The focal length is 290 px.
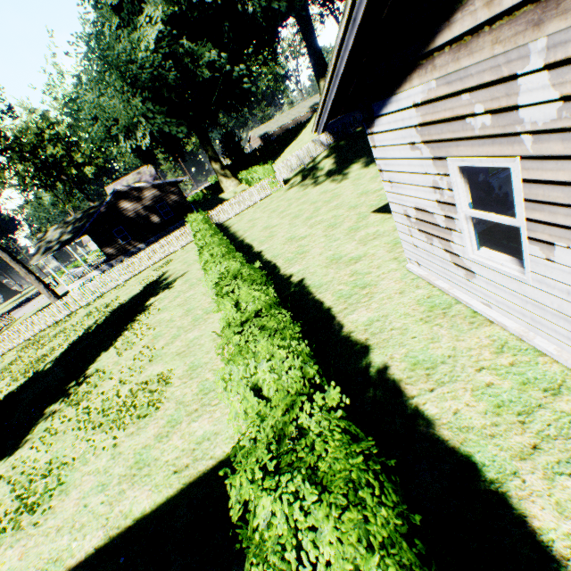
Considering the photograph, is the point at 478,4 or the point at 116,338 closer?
the point at 478,4

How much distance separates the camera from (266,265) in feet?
37.1

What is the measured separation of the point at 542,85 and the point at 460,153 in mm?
1185

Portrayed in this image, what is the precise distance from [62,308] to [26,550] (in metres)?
20.4

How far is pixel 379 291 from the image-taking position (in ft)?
21.7

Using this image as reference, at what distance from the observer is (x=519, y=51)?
7.75 feet

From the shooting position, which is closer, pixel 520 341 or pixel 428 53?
pixel 428 53

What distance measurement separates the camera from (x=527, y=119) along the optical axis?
2580mm

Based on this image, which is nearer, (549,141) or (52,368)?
(549,141)

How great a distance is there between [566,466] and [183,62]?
34464 mm

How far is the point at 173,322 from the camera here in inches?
431

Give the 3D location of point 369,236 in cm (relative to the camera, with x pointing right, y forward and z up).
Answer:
(270, 914, 156)

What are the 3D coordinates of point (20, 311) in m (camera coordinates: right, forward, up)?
(-39.80, 42.81, -3.95)

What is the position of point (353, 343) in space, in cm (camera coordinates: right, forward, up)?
(135, 563, -115)

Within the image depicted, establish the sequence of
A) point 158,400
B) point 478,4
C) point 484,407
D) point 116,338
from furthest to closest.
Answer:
point 116,338, point 158,400, point 484,407, point 478,4

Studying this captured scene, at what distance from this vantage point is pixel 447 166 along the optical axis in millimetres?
3846

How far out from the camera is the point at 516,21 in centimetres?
228

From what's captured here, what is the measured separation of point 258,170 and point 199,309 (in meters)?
16.6

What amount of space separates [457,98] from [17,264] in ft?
90.9

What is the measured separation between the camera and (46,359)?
1489 cm

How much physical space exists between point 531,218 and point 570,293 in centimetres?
93

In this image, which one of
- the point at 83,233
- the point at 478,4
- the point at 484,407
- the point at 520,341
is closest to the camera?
the point at 478,4

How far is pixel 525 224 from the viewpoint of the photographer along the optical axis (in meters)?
3.16
